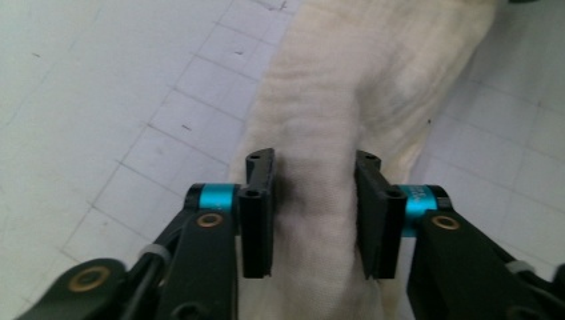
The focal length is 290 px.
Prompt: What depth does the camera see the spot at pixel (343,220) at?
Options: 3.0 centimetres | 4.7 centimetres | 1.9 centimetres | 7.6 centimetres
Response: 7.6 centimetres

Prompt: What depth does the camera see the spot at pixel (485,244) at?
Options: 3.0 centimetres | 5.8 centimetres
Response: 5.8 centimetres

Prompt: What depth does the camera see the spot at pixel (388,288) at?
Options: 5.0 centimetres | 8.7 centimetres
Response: 8.7 centimetres

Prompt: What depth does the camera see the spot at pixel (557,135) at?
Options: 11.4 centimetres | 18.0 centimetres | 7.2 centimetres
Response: 11.4 centimetres

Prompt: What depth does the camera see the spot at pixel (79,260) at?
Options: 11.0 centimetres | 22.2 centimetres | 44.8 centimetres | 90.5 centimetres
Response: 11.0 centimetres

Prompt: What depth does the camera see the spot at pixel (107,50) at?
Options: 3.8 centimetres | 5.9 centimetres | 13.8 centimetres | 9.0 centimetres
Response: 13.8 centimetres

